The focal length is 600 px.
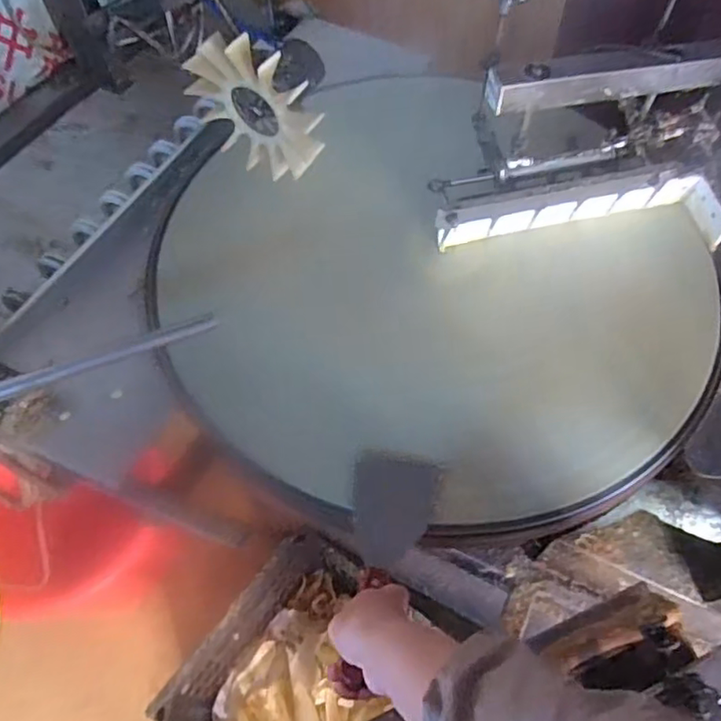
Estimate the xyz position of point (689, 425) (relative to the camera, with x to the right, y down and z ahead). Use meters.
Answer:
(0.357, 0.071, 0.619)

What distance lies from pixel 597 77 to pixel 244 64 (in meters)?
0.384

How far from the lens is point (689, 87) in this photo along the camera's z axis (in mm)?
683

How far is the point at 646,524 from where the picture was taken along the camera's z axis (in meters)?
0.637

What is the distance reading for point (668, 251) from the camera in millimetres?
737

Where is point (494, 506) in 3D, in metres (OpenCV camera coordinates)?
(0.136, 0.146, 0.596)

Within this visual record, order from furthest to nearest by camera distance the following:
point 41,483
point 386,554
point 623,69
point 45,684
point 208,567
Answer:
point 208,567 → point 45,684 → point 41,483 → point 623,69 → point 386,554

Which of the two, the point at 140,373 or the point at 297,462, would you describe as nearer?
the point at 297,462

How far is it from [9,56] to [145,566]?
84.8cm

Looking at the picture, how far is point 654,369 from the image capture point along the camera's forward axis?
65.2cm

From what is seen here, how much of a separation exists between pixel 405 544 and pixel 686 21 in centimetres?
153.2

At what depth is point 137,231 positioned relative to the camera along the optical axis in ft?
2.705

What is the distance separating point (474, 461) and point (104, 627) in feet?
2.815

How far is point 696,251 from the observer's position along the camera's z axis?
738 millimetres

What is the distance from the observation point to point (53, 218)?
1.124m

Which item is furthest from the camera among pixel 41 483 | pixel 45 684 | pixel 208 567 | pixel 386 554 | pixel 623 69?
pixel 208 567

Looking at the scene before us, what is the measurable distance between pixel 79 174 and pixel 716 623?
1212 millimetres

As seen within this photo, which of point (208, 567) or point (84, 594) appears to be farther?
point (208, 567)

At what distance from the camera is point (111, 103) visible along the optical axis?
114.7 cm

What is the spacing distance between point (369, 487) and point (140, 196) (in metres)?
0.531

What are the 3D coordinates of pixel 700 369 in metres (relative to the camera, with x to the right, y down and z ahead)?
(0.392, 0.010, 0.657)

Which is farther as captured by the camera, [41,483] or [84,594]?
[84,594]

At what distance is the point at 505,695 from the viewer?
1.033 feet
